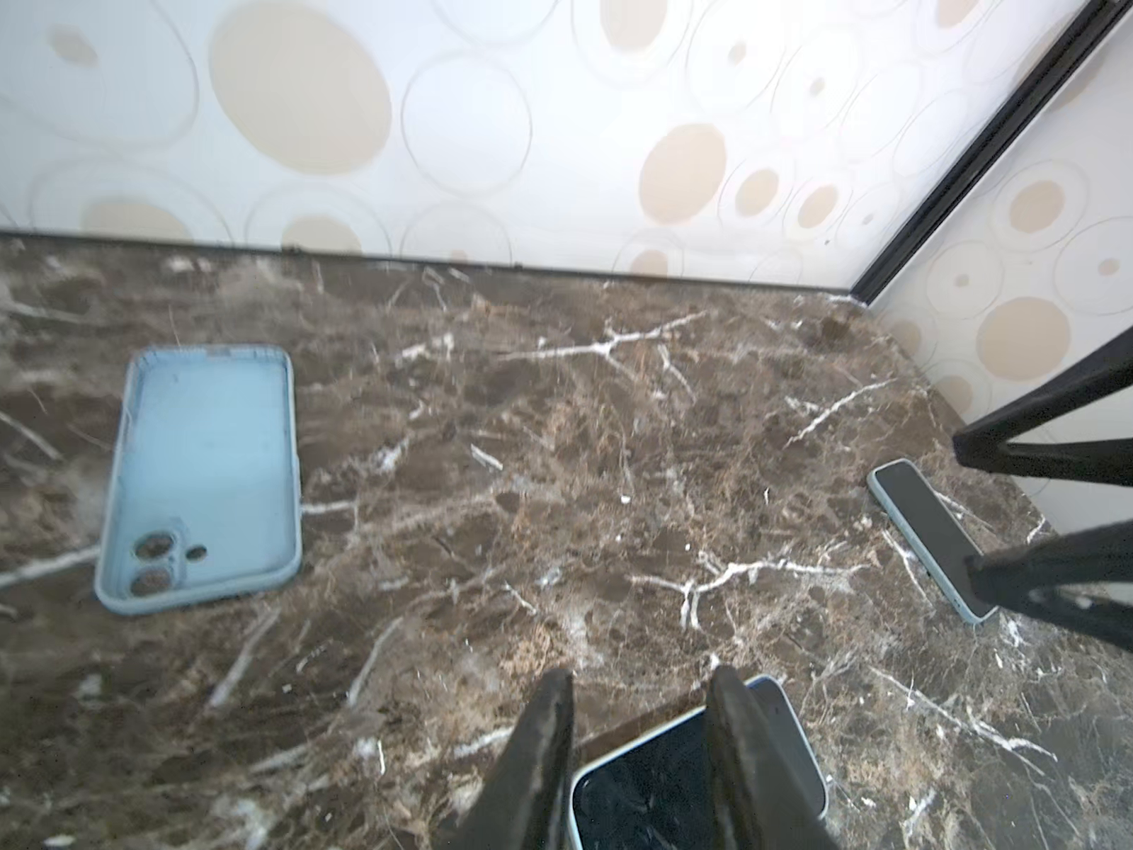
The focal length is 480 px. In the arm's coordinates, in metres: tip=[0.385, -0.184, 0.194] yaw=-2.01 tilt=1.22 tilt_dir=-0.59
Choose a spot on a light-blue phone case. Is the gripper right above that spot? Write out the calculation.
Light-blue phone case: at (204, 472)
Where the gripper would land: (482, 804)
Error right in the picture: about -0.175 m
Error up in the picture: about 0.130 m
Picture right, in the arm's axes = (cos(yaw), sin(yaw)) = (cos(-2.01), sin(-2.01)) = (-0.425, -0.905)
Picture up, in the arm's axes = (-sin(yaw), cos(yaw)) = (0.905, -0.425)
Move = error right * picture right + error up * picture up = -0.175 * (-0.425, -0.905) + 0.130 * (0.905, -0.425) = (0.192, 0.103) m
Target = tip + move = (0.385, -0.184) + (0.192, 0.103) = (0.577, -0.081) m
Length of the move = sqrt(0.192^2 + 0.103^2) = 0.218 m
Lined up (within 0.02 m)? 0.218 >= 0.02, so no
